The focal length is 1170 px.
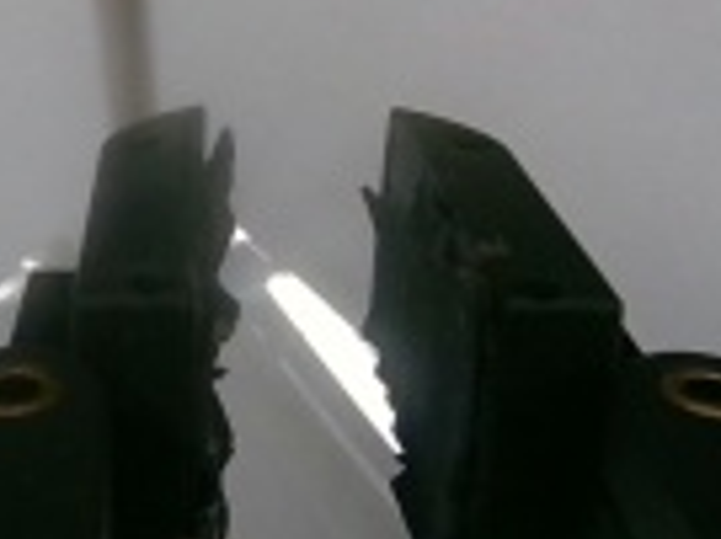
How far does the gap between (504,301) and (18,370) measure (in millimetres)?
32

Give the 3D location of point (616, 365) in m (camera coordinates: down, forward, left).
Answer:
(0.006, 0.080, -0.016)

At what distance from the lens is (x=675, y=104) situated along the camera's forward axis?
20.1cm

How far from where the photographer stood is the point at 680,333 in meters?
0.18

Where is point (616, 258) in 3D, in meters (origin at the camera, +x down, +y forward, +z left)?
(-0.002, 0.183, -0.038)

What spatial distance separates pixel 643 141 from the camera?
0.20 meters

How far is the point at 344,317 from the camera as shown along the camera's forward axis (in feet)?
0.57

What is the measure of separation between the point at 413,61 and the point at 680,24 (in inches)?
1.89

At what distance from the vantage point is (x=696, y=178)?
0.634 ft

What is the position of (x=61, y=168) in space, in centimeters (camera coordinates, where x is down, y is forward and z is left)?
(-1.6, 18.4, 4.9)

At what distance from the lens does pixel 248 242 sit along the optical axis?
0.588 feet

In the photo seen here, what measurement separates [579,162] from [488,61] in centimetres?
2.5

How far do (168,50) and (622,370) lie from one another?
0.449 feet

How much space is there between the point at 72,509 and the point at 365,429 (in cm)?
10.5

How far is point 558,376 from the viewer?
0.08 meters

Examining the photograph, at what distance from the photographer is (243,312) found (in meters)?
0.17

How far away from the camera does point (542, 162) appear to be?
0.19 m
